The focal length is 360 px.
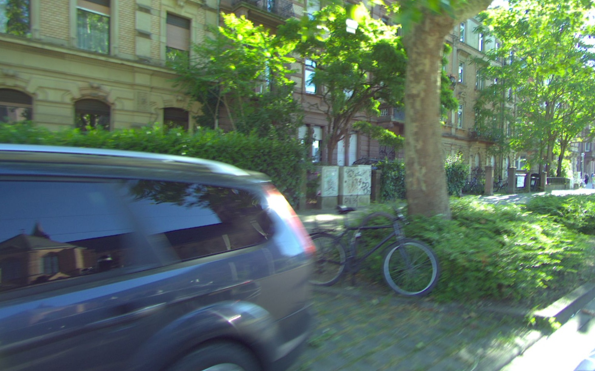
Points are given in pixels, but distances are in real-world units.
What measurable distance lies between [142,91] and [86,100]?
1.95 metres

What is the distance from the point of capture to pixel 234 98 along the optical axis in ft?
44.9

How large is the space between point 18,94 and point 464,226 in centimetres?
1387

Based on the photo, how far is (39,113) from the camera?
40.1ft

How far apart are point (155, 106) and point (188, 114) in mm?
1513

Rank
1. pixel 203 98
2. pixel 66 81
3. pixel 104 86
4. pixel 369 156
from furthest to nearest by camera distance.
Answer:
pixel 369 156, pixel 203 98, pixel 104 86, pixel 66 81

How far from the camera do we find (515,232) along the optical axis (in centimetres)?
475

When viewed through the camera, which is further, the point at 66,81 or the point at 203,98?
the point at 203,98

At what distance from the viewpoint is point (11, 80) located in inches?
461

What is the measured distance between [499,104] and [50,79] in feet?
109

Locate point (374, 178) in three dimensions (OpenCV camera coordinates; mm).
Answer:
(3076, -289, 14333)

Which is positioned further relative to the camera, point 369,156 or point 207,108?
point 369,156

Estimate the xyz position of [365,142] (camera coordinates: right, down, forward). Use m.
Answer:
(4.34, -2.66, 22.97)

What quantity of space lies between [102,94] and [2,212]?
1383 cm

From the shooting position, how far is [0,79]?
37.9 ft

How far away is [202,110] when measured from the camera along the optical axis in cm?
1578

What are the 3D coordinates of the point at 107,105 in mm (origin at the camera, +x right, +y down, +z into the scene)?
(-7137, -2908, 13699)

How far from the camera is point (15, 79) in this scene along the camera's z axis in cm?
1177

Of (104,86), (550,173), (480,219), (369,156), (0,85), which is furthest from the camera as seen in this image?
(550,173)

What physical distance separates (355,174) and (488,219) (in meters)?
7.62

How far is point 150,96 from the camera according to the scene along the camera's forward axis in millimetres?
14347

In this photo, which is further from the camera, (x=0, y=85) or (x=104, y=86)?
(x=104, y=86)

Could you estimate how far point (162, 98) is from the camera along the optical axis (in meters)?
14.7
